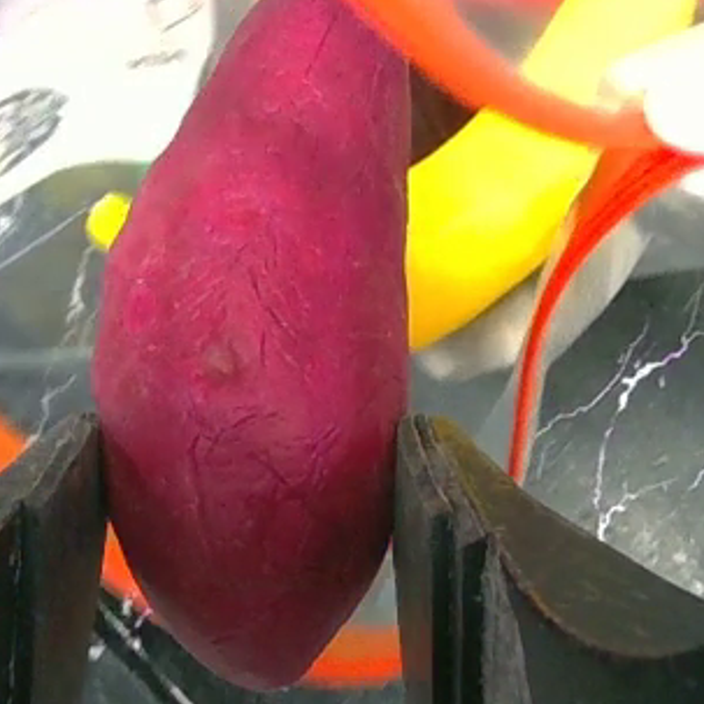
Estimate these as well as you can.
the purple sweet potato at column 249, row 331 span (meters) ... 0.101
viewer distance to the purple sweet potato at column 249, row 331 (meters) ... 0.127
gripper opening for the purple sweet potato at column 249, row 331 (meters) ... 0.042
